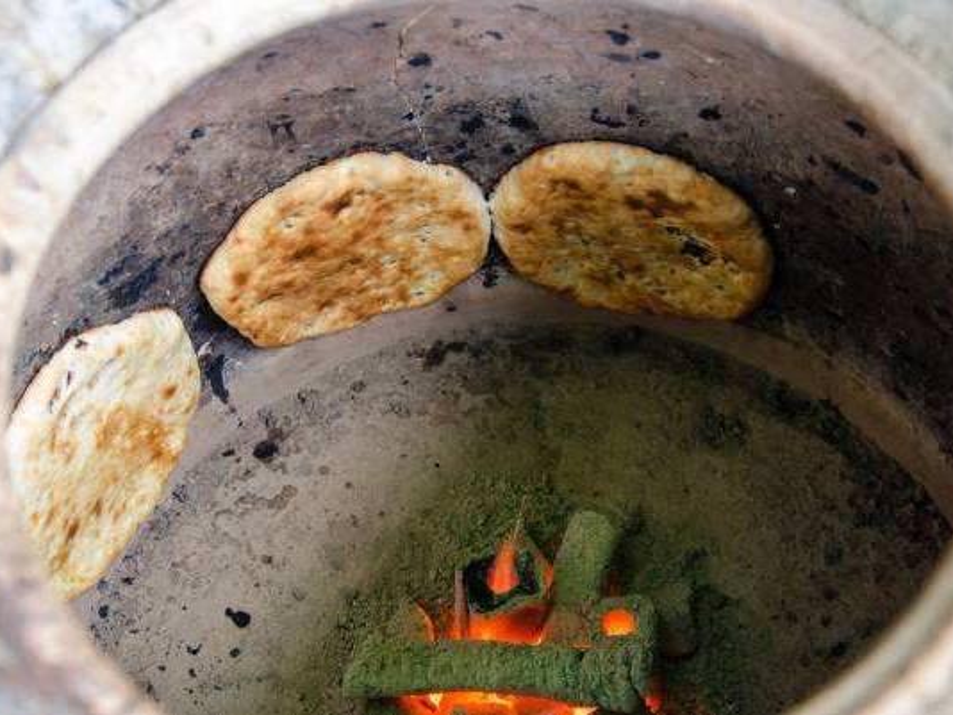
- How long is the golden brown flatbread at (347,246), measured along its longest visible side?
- 0.26 m
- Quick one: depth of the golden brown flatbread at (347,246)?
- 1.63 m
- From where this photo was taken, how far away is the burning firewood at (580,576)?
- 1.62 m
